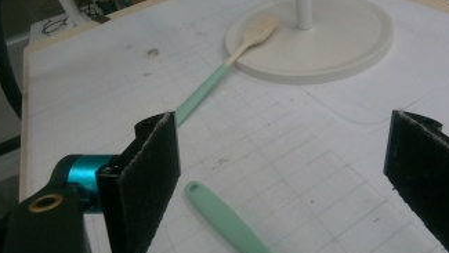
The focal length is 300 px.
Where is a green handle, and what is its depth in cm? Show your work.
Location: (221, 217)
Opposite edges: (229, 242), (247, 224)
Apparent size = √((247 − 229)² + (242 − 224)²) = 25 px
True size ≈ 1.7 cm
Distance = focal length × true size ÷ apparent size = 300 × 1.7 ÷ 25 = 20.4 cm
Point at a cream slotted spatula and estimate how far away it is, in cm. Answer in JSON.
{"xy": [259, 31], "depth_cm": 36.7}
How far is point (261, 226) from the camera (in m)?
0.211
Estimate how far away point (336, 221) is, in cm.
20.4
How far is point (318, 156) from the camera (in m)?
0.246
